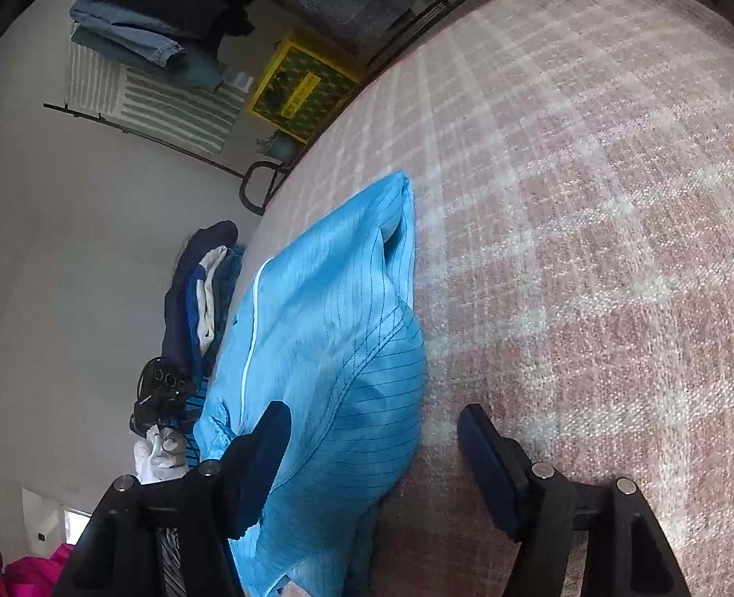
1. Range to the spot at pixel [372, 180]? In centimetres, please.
26
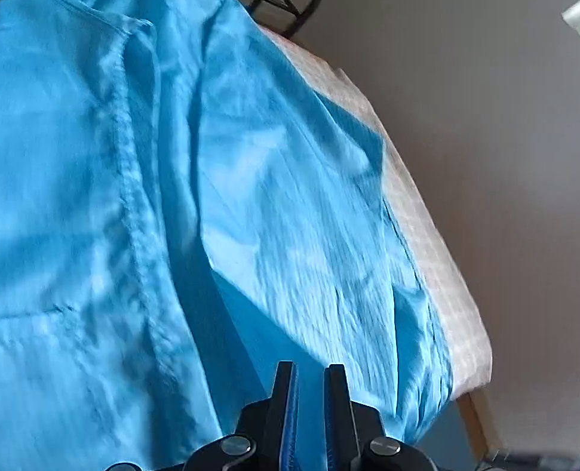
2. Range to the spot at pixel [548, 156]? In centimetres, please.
86
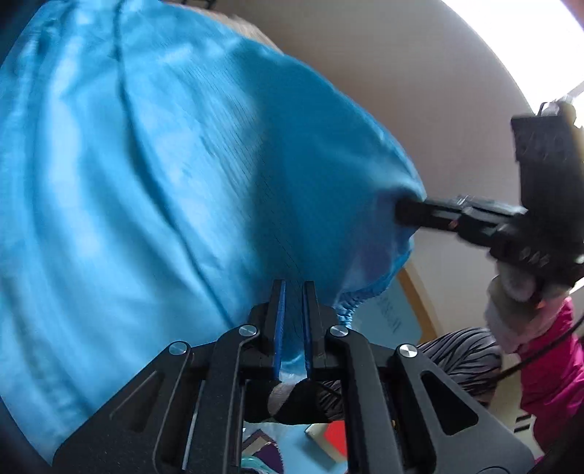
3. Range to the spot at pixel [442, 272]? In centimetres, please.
96
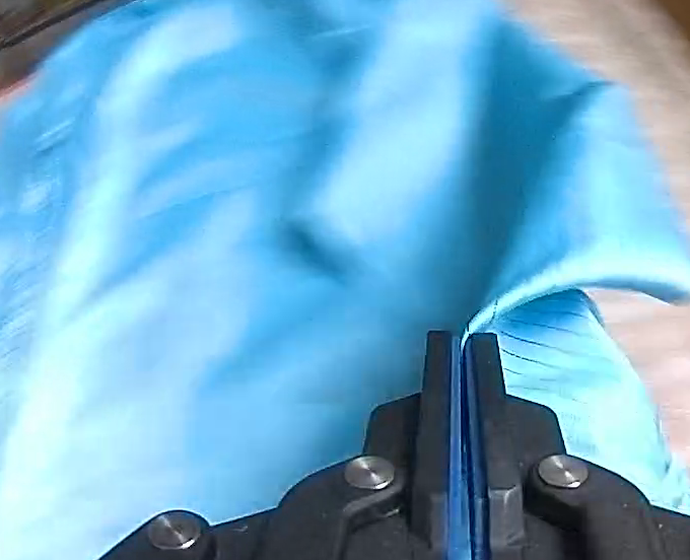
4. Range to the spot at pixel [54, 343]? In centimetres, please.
37
